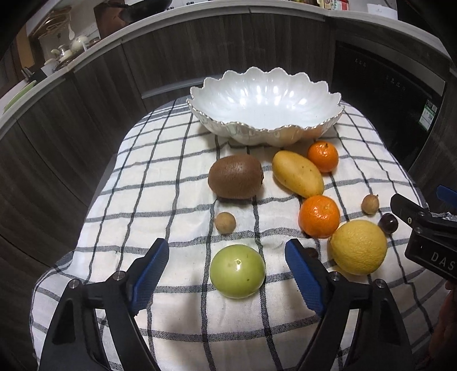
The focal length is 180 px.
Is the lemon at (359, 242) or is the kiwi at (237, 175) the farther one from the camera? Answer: Looks like the kiwi.
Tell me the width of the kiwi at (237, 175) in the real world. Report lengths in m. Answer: 0.061 meters
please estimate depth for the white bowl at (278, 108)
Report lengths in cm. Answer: Around 33.3 centimeters.
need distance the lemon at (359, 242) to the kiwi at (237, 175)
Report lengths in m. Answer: Around 0.139 meters.
